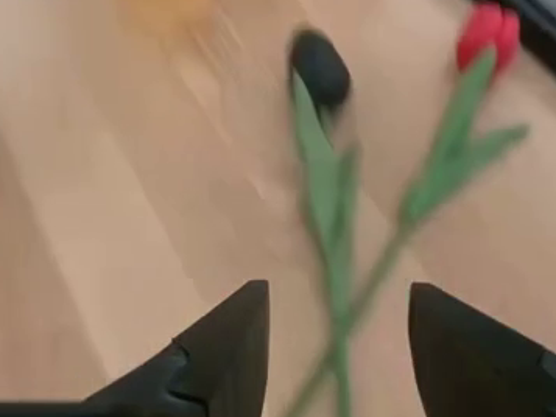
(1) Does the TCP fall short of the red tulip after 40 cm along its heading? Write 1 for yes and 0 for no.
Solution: 0
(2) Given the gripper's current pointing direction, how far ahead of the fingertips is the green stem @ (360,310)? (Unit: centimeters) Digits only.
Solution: 9.2
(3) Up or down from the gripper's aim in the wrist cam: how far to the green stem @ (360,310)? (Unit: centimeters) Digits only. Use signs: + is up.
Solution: -6.0
